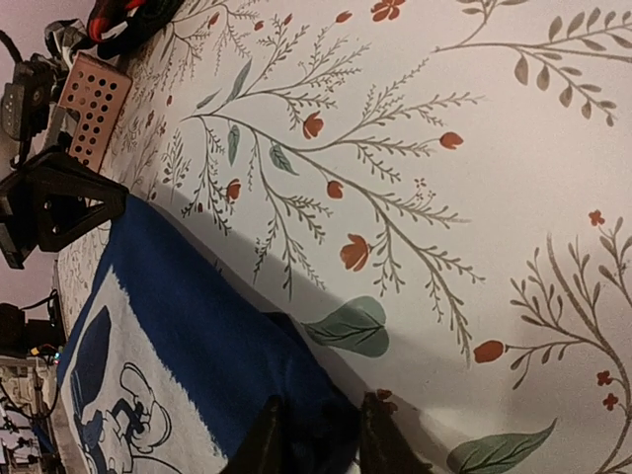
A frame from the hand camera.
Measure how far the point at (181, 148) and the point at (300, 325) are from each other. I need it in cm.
The real-world distance between the point at (181, 148) and the point at (300, 325) is approximately 15.2cm.

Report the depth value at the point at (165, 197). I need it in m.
The depth of the point at (165, 197) is 0.211m.

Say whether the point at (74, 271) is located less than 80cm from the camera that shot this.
yes

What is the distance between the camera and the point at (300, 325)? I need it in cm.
The distance between the lens and the point at (300, 325) is 12.0cm.

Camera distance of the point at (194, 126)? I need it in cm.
The z-distance from the camera to the point at (194, 126) is 20.0cm.

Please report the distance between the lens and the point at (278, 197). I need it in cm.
The camera is separated from the point at (278, 197) by 13.7cm.

